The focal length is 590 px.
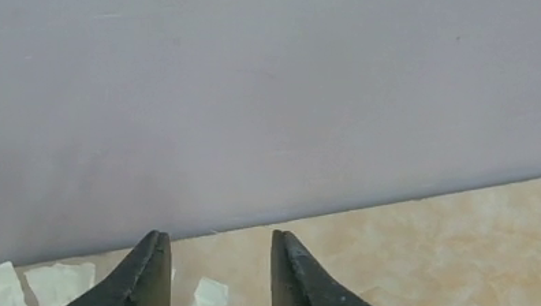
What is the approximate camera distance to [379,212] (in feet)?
1.637

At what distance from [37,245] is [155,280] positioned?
0.356 metres

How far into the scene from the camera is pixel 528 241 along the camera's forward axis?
1.649 ft

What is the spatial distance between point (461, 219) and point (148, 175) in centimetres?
26.9

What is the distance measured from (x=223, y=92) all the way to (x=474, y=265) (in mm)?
272

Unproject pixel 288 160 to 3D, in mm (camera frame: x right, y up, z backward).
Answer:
(12, -6, -422)

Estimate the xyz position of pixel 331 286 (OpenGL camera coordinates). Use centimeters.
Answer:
(1.1, -2.4, -10.8)

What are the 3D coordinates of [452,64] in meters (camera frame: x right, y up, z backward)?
(0.110, 0.053, -0.371)

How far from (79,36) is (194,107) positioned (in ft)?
0.290

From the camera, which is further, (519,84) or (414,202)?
(414,202)

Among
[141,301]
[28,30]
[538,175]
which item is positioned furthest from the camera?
[538,175]

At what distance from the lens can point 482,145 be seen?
0.478 meters

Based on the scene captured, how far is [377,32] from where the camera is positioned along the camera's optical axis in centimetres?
32.6

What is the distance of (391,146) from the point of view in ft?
1.447

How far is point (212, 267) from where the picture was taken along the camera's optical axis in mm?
456

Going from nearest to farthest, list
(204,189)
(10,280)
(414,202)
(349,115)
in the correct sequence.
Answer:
(10,280), (349,115), (204,189), (414,202)

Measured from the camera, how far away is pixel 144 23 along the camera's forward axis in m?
0.276

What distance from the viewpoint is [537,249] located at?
0.500 metres

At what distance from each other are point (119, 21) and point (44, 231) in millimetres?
210

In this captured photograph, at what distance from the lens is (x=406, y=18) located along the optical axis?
32.3 cm

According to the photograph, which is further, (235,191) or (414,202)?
(414,202)

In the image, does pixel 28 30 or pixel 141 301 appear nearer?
pixel 141 301

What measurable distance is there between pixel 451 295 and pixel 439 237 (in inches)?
1.93
